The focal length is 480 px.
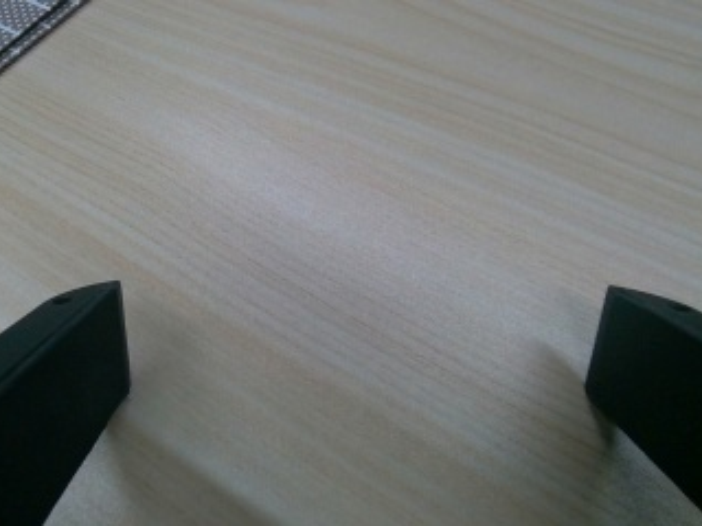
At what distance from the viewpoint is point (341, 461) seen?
3.55 inches

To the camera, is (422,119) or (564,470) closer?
(564,470)

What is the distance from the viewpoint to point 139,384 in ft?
0.30

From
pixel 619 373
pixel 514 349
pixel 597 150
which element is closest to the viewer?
pixel 619 373

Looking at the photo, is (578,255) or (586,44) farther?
(586,44)

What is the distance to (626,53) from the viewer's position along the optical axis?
148mm

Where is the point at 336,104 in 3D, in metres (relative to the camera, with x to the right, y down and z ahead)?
(-0.004, -0.043, 0.130)

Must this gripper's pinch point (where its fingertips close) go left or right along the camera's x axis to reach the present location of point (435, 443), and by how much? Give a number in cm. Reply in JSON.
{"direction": "right", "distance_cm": 1.7}

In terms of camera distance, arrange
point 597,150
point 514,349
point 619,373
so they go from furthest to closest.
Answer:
point 597,150, point 514,349, point 619,373

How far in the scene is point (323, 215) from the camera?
0.374 feet

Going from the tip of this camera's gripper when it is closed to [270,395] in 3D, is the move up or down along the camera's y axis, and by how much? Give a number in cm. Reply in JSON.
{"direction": "down", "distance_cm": 2.0}

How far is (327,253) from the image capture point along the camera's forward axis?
11.0 cm

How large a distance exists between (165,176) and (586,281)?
0.336 feet

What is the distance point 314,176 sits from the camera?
0.12 m

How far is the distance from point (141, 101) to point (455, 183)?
87mm

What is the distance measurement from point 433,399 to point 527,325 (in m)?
0.03

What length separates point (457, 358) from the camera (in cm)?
10.1

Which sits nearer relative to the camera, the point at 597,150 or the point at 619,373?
the point at 619,373

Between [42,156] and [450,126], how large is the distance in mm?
107

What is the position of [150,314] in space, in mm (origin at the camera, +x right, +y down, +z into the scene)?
(-43, 11, 99)

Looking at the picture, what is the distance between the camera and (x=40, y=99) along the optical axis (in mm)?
124

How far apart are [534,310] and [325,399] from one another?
50 millimetres

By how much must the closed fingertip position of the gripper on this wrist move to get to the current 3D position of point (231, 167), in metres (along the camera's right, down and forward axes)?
(-0.029, -0.031, 0.005)

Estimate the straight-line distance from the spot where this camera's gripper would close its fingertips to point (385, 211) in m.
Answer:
0.02

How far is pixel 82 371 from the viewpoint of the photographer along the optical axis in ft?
0.21

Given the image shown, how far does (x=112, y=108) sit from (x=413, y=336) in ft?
0.33

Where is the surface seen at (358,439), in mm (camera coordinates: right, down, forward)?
(1, 34, 92)
